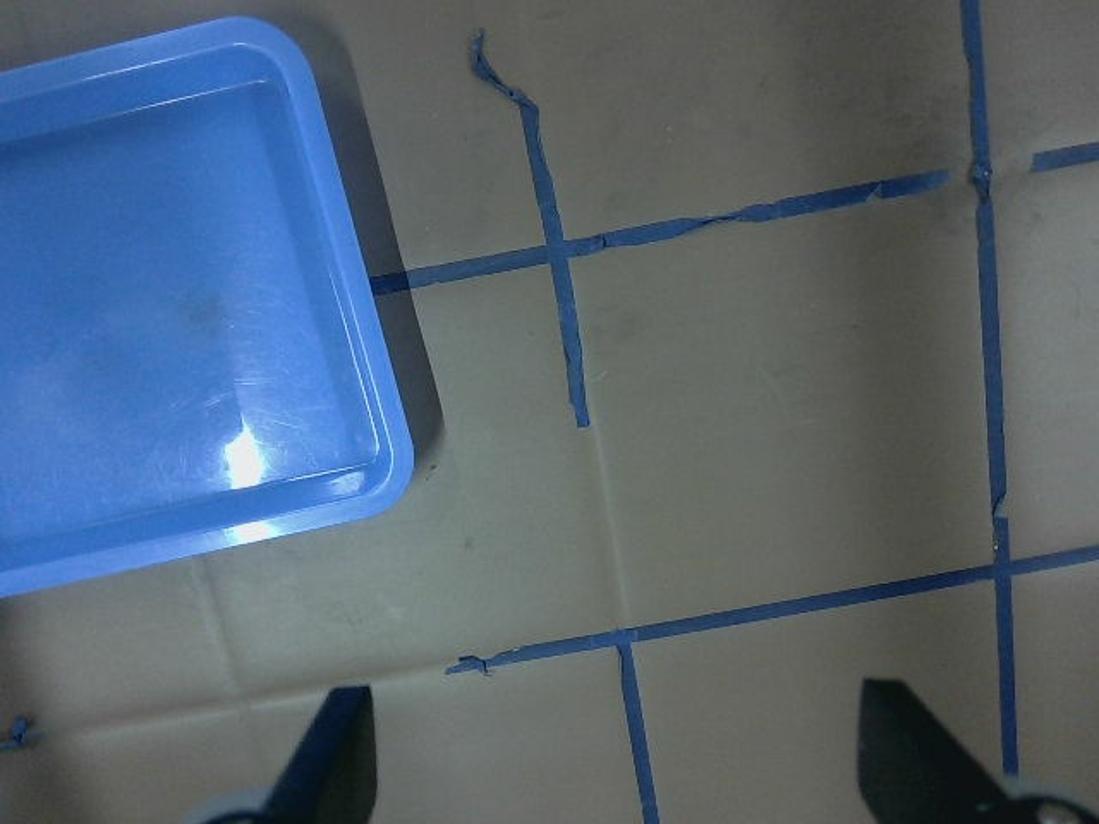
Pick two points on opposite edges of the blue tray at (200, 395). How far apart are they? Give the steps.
Physical size ~ 26.3 cm
Edge pixels: (102, 49), (212, 550)
Apparent size = sqrt((212 - 102)**2 + (550 - 49)**2) = 513 px
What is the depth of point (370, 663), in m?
0.500
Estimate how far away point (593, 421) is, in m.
0.465
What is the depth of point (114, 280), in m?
0.443
